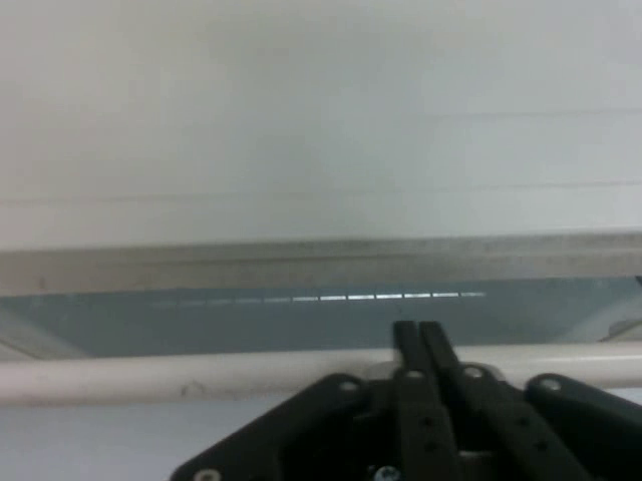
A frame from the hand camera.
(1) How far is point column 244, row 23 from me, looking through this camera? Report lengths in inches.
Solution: about 10.8 inches
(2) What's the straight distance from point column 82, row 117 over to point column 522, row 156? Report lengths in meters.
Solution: about 0.190 meters
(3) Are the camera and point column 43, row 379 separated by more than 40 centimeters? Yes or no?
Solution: no
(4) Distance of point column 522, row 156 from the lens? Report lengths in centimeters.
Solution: about 25.9 centimeters
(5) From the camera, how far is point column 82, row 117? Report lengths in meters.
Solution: about 0.266 meters
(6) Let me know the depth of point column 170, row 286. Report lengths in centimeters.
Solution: about 27.6 centimeters
